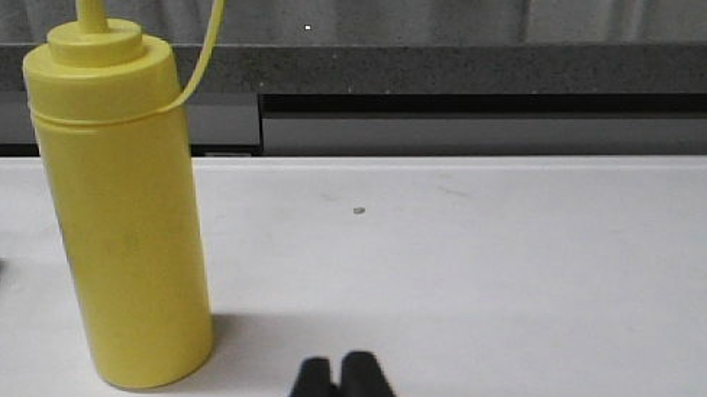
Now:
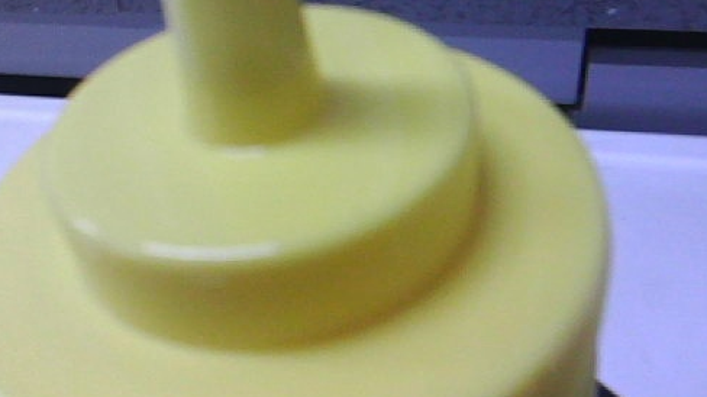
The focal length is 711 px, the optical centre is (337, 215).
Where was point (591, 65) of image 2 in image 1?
[264, 120]
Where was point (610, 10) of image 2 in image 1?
[260, 84]
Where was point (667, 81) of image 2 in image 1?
[305, 128]
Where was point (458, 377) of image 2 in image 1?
[86, 45]
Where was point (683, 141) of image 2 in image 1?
[316, 159]
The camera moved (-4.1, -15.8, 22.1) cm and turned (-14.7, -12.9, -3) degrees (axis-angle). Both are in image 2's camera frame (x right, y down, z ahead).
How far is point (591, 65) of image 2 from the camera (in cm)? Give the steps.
Match in image 1: (264, 120)
Lens distortion: small
Corrected for the turn = (264, 120) rotated by (14.7, 12.9, 3) degrees = (437, -78)
Parallax in x = 437 − 591 = -154 px
Pixels from centre = 437 − 337 = 100 px
Depth = (focal length × move right − pixels from centre × move ahead) ÷ parallax = (711 × (-4.1) − 100 × 22.1) ÷ (-154) = (-2915.1 − 2210) ÷ (-154) = -5125.1 ÷ (-154) = 33.3 cm
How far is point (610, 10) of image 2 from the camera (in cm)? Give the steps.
Match in image 1: (260, 84)
Lens distortion: small
Corrected for the turn = (260, 84) rotated by (14.7, 12.9, 3) degrees = (435, -120)
Parallax in x = 435 − 610 = -175 px
Pixels from centre = 435 − 337 = 98 px
Depth = (focal length × move right − pixels from centre × move ahead) ÷ parallax = (711 × (-4.1) − 98 × 22.1) ÷ (-175) = (-2915.1 − 2165.8) ÷ (-175) = -5080.9 ÷ (-175) = 29.0 cm
